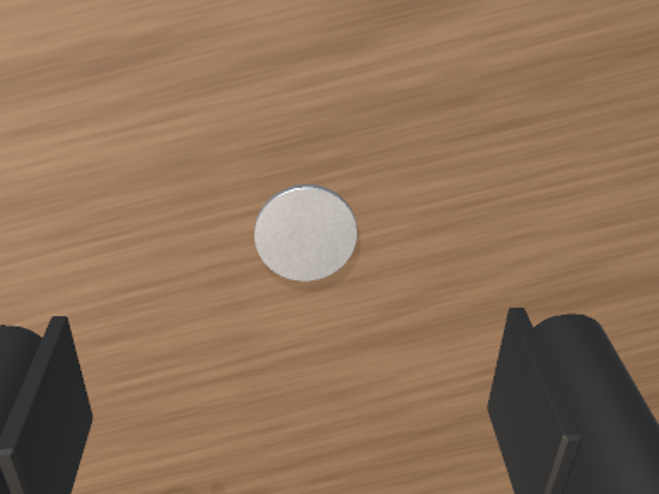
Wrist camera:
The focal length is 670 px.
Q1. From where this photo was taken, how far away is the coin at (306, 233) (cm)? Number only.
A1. 12.8

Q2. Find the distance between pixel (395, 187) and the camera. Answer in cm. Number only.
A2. 12.8

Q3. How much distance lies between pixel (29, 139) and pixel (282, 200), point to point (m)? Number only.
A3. 0.047

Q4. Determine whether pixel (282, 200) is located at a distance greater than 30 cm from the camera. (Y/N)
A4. N.

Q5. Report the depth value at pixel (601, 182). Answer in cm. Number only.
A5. 13.2

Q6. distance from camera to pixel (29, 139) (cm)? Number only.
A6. 11.7

